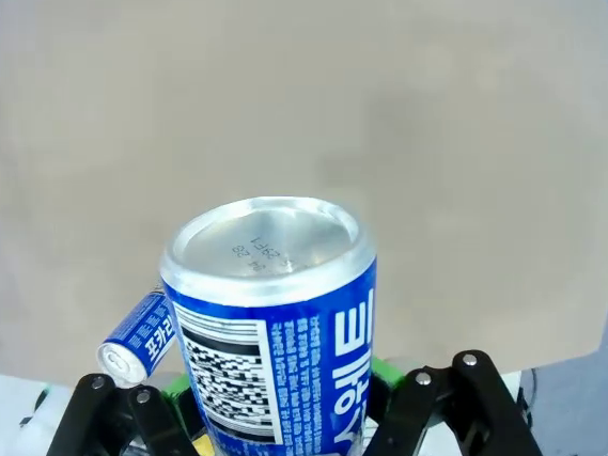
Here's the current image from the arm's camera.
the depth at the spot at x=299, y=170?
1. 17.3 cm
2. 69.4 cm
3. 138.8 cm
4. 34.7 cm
4.
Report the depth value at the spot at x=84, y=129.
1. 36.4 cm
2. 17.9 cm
1.
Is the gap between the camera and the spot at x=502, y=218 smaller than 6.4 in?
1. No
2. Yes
1.
